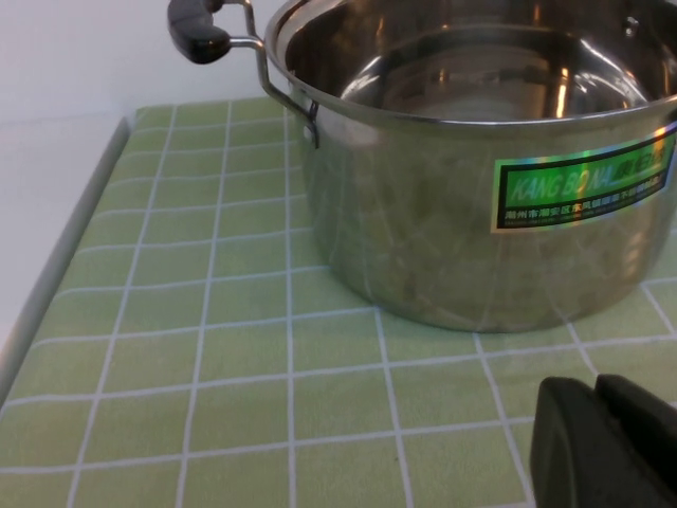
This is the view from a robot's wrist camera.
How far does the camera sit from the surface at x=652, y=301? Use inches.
Around 14.0 in
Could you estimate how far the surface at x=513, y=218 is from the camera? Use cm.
Around 29.1 cm
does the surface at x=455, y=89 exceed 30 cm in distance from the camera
Yep
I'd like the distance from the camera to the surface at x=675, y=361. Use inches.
Around 12.6 in
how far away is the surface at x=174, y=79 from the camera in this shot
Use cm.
Around 60.0 cm
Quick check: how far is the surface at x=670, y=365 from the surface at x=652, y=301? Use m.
Around 0.048 m
